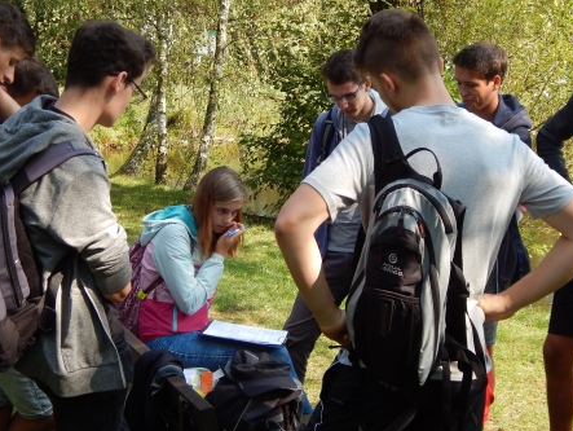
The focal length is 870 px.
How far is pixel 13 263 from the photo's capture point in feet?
8.81

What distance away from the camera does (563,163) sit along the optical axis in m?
4.47

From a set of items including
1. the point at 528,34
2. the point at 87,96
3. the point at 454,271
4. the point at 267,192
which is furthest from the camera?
the point at 267,192

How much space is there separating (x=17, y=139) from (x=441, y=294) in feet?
4.60

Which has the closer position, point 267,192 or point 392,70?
point 392,70

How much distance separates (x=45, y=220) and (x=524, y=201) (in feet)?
4.76

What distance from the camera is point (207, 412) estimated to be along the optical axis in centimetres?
336

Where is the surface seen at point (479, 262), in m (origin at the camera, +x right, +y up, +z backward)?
(0.55, -0.13, -2.49)

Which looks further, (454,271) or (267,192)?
(267,192)

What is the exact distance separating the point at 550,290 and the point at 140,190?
12.1 meters

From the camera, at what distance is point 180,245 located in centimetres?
410

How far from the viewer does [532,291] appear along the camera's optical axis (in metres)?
2.61

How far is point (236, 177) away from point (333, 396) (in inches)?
73.7

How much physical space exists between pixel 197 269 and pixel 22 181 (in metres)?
1.63

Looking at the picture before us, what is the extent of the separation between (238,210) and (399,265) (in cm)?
207

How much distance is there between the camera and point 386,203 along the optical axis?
2.30 meters

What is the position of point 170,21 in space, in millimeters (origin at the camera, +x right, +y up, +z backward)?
(-1830, 3049, -13564)

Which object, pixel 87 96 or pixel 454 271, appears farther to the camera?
pixel 87 96

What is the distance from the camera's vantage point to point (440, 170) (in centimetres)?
233

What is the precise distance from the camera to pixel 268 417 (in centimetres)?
353

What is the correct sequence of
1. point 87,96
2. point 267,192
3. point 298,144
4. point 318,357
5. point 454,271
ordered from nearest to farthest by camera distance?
1. point 454,271
2. point 87,96
3. point 318,357
4. point 298,144
5. point 267,192

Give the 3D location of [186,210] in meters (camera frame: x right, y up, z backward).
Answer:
(-0.49, 0.03, -4.28)

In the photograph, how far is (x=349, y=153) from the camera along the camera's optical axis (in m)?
2.42
